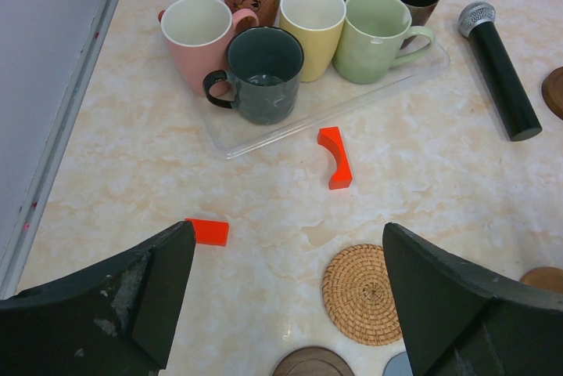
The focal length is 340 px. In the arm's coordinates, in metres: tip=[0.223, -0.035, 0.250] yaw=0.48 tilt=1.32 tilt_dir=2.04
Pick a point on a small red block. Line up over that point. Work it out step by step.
Small red block: at (210, 229)
Going straight down, the gripper lands at: (276, 302)
Offset right in the image ≈ -0.075 m
Offset up in the image ≈ 0.076 m
Image right, in the arm's axes = (cos(yaw), sin(yaw)) = (cos(0.48), sin(0.48)) = (0.887, 0.462)
Image up, in the arm's axes = (-sin(yaw), cos(yaw)) = (-0.462, 0.887)
Move = offset right × image right + offset up × image up = -0.075 × (0.887, 0.462) + 0.076 × (-0.462, 0.887) = (-0.102, 0.033) m
New position = tip + move = (0.223, -0.035) + (-0.102, 0.033) = (0.121, -0.002) m
Distance to move = √((-0.102)² + 0.033²) = 0.107 m
Lined up to begin with (within 0.02 m)? 0.107 ≥ 0.02, so no
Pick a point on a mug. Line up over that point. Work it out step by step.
Mug: at (265, 54)
Going straight down, the gripper lands at: (276, 302)
Offset right in the image ≈ -0.020 m
Offset up in the image ≈ 0.296 m
Image right, in the arm's axes = (cos(yaw), sin(yaw)) = (cos(0.48), sin(0.48)) = (0.887, 0.462)
Image up, in the arm's axes = (-sin(yaw), cos(yaw)) = (-0.462, 0.887)
Move = offset right × image right + offset up × image up = -0.020 × (0.887, 0.462) + 0.296 × (-0.462, 0.887) = (-0.154, 0.253) m
New position = tip + move = (0.223, -0.035) + (-0.154, 0.253) = (0.069, 0.218) m
Distance to move = √((-0.154)² + 0.253²) = 0.296 m
Lined up to begin with (within 0.02 m)? 0.296 ≥ 0.02, so no
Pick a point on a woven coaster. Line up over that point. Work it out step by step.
Woven coaster: at (357, 297)
Going straight down, the gripper lands at: (276, 302)
Offset right in the image ≈ 0.089 m
Offset up in the image ≈ 0.006 m
Image right, in the arm's axes = (cos(yaw), sin(yaw)) = (cos(0.48), sin(0.48)) = (0.887, 0.462)
Image up, in the arm's axes = (-sin(yaw), cos(yaw)) = (-0.462, 0.887)
Move = offset right × image right + offset up × image up = 0.089 × (0.887, 0.462) + 0.006 × (-0.462, 0.887) = (0.076, 0.046) m
New position = tip + move = (0.223, -0.035) + (0.076, 0.046) = (0.299, 0.011) m
Distance to move = √(0.076² + 0.046²) = 0.089 m
Lined up to begin with (within 0.02 m)? 0.089 ≥ 0.02, so no
